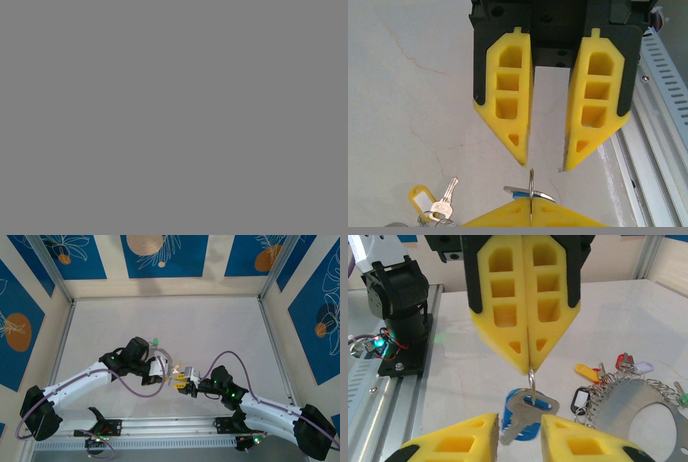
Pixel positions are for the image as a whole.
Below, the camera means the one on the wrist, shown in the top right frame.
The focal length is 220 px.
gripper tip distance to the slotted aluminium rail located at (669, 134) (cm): 26
